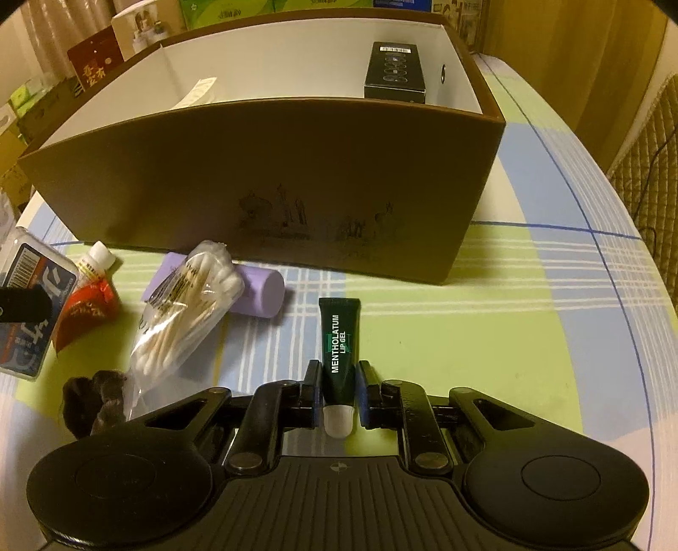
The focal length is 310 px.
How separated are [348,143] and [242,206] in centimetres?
7.4

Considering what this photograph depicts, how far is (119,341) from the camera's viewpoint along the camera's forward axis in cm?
18.8

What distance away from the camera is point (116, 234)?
0.21 metres

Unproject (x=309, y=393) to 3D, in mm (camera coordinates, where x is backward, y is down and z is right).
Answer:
(-100, 32, -9)

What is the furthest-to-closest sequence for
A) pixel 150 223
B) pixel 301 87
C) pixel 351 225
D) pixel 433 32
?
pixel 301 87 → pixel 433 32 → pixel 150 223 → pixel 351 225

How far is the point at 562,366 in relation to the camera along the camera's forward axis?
0.16 metres

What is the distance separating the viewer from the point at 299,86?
1.036ft

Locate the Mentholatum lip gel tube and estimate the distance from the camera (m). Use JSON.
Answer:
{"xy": [339, 347], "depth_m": 0.156}

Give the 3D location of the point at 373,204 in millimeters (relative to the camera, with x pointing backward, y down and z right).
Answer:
(-147, -42, 17)

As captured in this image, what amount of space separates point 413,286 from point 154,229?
0.18 metres

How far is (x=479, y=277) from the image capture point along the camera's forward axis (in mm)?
199

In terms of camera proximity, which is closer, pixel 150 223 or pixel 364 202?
pixel 364 202

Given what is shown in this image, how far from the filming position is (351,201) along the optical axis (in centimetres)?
14.8

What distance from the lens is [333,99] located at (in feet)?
0.33

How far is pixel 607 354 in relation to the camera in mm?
160

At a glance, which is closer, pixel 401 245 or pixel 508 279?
pixel 401 245

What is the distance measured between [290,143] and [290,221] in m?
0.05

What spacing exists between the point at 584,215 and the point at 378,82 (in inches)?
8.67
